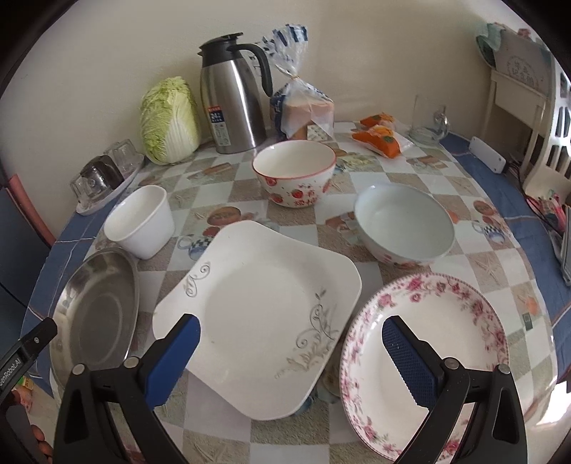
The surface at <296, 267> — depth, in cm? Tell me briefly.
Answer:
Close to 22.9 centimeters.
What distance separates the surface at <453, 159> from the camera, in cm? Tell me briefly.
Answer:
37.1 centimeters.
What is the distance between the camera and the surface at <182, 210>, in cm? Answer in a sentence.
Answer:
It's roughly 33.5 centimeters from the lens.
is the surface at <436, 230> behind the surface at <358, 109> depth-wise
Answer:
no
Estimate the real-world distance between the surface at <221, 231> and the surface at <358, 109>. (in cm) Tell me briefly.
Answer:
About 50.8 centimeters, straight-line.
